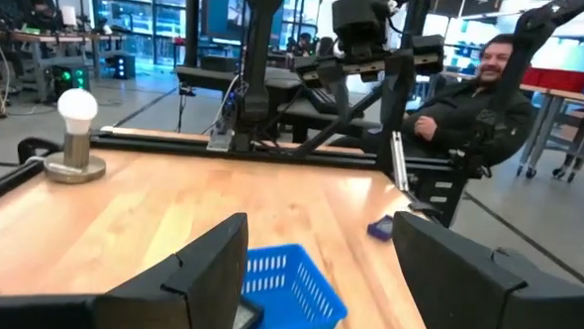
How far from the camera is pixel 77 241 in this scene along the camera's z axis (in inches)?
16.34

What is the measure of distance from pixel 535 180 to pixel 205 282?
4640mm

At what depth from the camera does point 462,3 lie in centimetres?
466.1

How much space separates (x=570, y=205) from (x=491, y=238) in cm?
151.0

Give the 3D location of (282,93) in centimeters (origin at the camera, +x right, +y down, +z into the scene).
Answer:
(-3.3, -24.5, 111.5)

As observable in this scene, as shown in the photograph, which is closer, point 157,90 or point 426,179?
point 426,179

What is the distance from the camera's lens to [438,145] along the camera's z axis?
1.616m

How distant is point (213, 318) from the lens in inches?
2.86

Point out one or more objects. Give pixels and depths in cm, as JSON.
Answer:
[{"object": "person", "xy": [475, 95], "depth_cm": 171.3}]

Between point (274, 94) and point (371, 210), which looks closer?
point (371, 210)

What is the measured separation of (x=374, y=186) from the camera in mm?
721

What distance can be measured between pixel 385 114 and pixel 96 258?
660 millimetres

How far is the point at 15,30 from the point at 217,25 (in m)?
4.158

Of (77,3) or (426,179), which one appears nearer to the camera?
(426,179)

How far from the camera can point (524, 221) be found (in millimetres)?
2684

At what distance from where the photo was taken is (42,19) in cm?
415.9

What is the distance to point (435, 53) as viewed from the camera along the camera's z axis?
1.226ft

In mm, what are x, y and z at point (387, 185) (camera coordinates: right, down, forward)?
(219, 49, 739)
